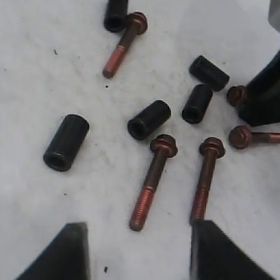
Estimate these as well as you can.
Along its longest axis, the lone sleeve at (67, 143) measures 3.7 centimetres.
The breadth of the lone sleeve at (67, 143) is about 1.6 centimetres.
